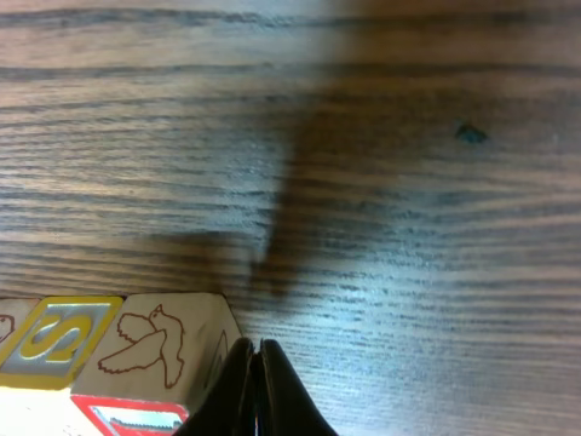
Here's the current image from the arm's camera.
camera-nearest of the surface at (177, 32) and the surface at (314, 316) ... The surface at (177, 32).
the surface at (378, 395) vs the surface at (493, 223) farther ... The surface at (378, 395).
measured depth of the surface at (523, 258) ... 0.08m.
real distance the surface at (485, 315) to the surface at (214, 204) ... 0.06m.
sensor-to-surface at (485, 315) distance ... 0.09m.
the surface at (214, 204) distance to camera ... 0.08m.
